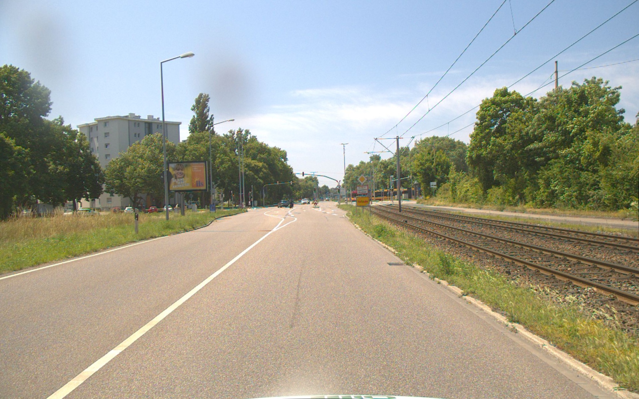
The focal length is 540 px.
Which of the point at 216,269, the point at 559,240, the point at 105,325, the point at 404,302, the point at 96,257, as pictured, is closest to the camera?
the point at 105,325

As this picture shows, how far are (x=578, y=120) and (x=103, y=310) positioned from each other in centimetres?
3529

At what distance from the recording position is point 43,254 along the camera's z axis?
14646 mm

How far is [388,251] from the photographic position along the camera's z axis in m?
16.4

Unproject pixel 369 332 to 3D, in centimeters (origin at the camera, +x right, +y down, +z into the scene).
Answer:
(53, 154, 635)

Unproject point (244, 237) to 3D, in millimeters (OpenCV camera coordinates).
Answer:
(-3301, 1606, 22050)

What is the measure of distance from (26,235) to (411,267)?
15534 mm

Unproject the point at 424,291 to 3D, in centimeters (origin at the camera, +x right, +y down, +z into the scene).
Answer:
(171, 156, 920)

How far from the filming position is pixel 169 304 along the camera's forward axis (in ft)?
26.5

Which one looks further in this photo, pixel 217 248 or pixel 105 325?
pixel 217 248

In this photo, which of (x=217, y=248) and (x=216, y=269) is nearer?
(x=216, y=269)

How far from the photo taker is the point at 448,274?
10.5 metres

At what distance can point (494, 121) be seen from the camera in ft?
177

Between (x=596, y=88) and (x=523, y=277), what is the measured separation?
1426 inches

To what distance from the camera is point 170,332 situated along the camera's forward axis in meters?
6.34

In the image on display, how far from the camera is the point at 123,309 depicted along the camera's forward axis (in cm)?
773

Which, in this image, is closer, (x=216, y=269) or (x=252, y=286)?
(x=252, y=286)

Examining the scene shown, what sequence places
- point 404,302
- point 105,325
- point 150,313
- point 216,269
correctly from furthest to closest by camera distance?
1. point 216,269
2. point 404,302
3. point 150,313
4. point 105,325

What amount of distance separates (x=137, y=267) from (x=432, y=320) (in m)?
8.12

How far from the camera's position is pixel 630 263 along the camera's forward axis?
11.7 metres

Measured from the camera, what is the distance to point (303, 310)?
25.1 feet

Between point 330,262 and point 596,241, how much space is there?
812 cm

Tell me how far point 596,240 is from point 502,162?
120ft
